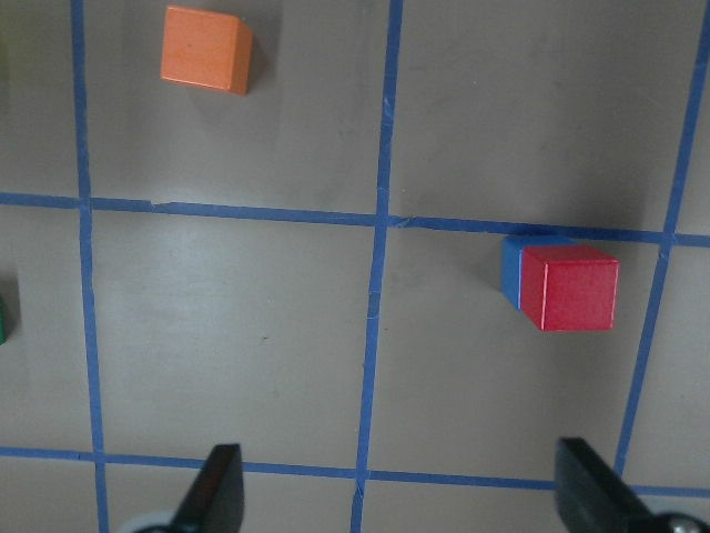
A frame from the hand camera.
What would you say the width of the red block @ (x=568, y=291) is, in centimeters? About 6 centimeters
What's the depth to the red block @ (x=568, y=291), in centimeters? About 34 centimeters
